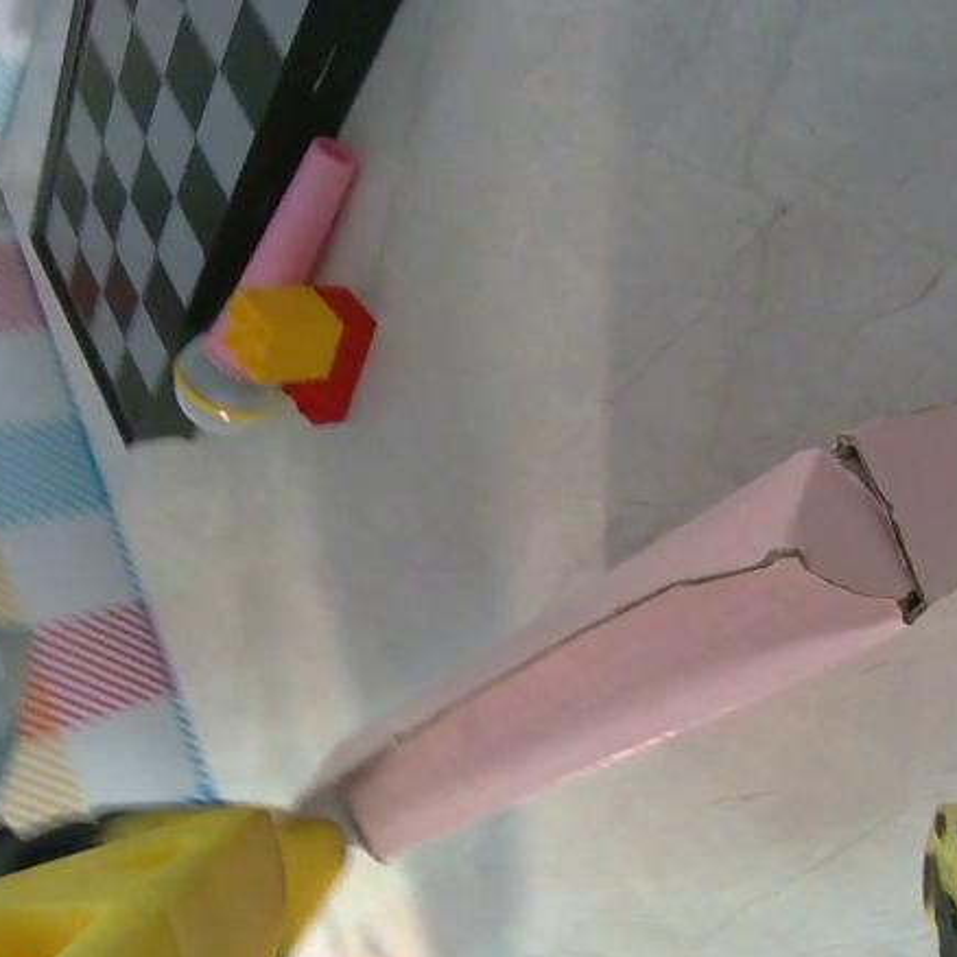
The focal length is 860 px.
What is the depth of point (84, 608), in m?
0.724
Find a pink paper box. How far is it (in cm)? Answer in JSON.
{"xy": [818, 562], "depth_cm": 12.7}
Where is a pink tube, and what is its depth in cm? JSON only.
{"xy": [298, 230], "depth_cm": 41.1}
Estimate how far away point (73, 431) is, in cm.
76.1
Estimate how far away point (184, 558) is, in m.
0.632
